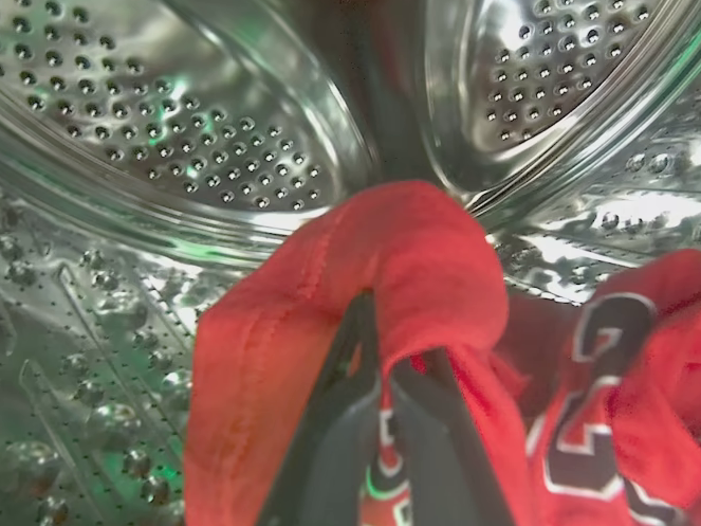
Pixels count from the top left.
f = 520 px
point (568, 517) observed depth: 19.2 centimeters
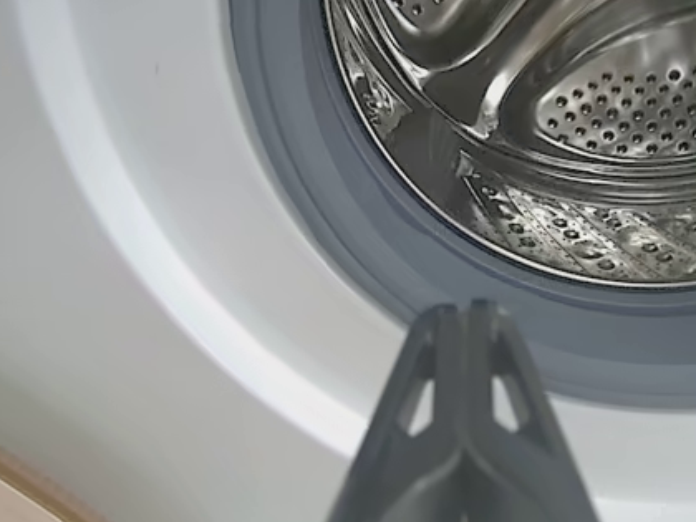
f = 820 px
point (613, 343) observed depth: 39.1 centimeters
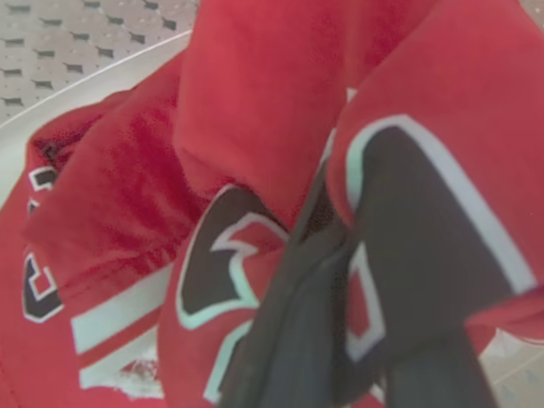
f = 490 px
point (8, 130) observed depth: 22.0 centimeters
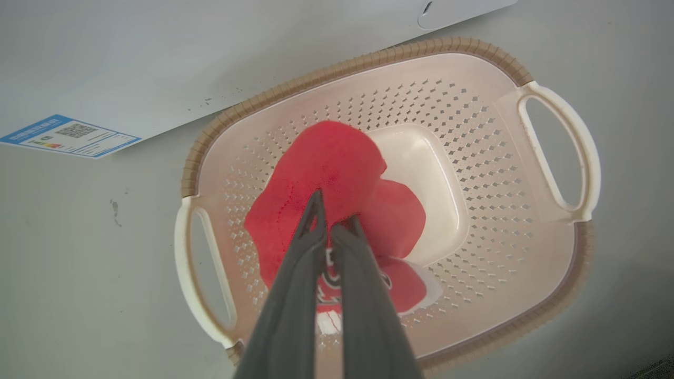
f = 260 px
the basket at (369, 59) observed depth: 21.4 centimeters
